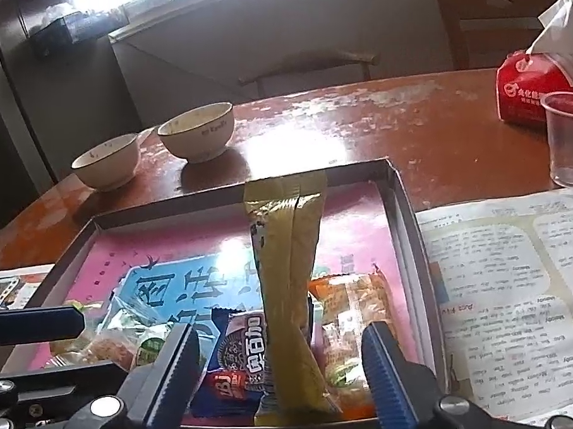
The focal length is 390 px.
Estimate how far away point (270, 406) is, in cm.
15.4
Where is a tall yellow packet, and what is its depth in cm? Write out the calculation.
Pixel: (282, 206)
Edge pixels: (284, 176), (297, 423)
Apparent span = √((297 − 284)² + (423 − 176)²) = 247 px
Physical span ≈ 11.0 cm
Depth = focal length × physical span ÷ apparent span = 390 × 11.0 ÷ 247 = 17.4 cm
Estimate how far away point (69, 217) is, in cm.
51.1
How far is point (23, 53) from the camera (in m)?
0.81
